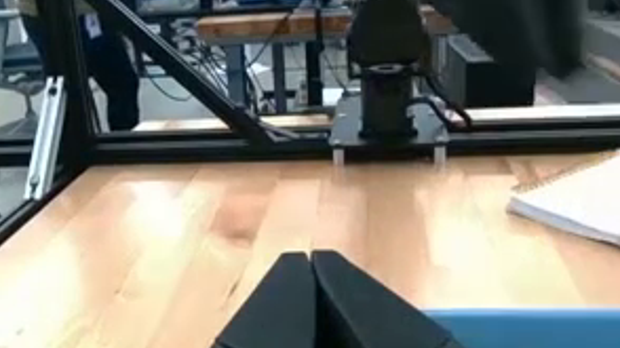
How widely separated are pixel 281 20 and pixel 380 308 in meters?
1.77

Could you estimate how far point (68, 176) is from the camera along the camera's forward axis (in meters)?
0.76

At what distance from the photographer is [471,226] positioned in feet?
1.93

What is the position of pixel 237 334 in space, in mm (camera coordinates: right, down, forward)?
(-8, 18, 75)

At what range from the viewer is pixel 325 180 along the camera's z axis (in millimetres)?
707

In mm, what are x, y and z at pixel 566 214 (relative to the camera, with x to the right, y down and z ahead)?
(205, 32, 574)

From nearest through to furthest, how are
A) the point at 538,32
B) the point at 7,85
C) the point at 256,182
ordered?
the point at 538,32, the point at 256,182, the point at 7,85

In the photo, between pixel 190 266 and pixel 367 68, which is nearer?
pixel 190 266

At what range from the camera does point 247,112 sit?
30.31 inches

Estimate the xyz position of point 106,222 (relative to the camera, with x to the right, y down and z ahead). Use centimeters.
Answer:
(-19.4, 4.6, 63.7)

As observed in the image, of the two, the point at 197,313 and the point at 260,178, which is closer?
the point at 197,313

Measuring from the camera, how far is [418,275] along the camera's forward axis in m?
0.52

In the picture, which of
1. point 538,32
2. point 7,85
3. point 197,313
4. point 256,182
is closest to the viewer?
point 538,32

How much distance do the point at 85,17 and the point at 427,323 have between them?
0.79m

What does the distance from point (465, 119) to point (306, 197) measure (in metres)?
0.23

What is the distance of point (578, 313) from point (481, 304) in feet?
0.24

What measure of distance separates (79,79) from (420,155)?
38.7 cm

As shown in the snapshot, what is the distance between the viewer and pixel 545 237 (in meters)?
0.56

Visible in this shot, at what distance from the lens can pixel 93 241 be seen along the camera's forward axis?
597 mm

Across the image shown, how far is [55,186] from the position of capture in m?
0.73

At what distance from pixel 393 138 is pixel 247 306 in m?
0.67

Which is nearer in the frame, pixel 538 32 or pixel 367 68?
pixel 538 32

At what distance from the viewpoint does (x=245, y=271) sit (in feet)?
1.75
